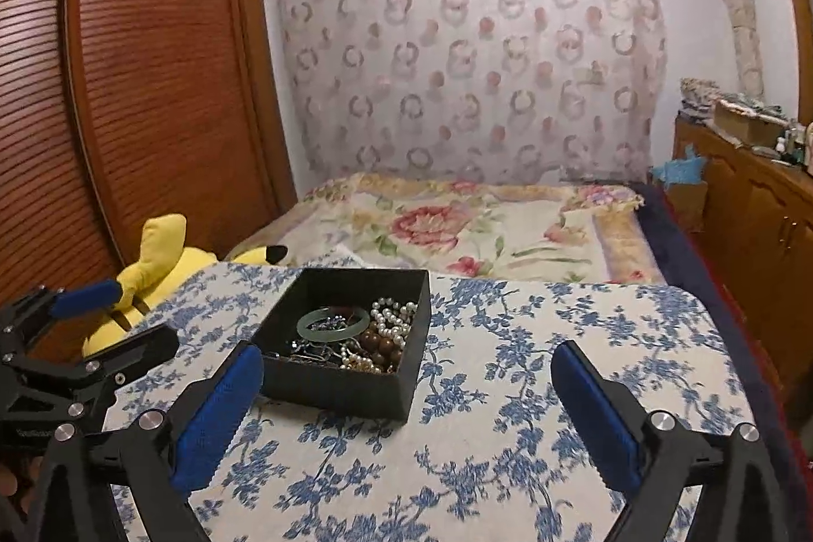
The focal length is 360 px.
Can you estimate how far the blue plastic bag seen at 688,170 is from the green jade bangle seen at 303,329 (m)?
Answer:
1.850 metres
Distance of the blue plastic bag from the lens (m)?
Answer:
1.324 metres
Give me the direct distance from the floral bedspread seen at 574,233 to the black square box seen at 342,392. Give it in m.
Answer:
0.969 metres
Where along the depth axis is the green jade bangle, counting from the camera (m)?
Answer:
0.315 metres
